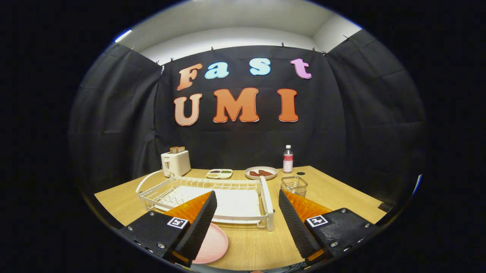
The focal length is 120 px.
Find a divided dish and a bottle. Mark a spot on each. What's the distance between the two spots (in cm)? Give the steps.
Divided dish: at (219, 173), depth: about 72.3 cm
Bottle: at (287, 159), depth: about 69.5 cm
Offset in the image plane: about 42.0 cm
Depth offset = 72.3 - 69.5 = 2.8 cm
Straight-line distance = sqrt(offset in the image plane^2 + depth offset^2) = sqrt(42.0^2 + 2.8^2) = 42.1 cm
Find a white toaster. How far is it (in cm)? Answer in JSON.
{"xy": [175, 162], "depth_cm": 61.0}
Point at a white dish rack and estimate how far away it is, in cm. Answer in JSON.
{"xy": [265, 201], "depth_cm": 24.4}
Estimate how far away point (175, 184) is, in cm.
45.5
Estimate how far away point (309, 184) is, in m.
0.50
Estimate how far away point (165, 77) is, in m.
0.95
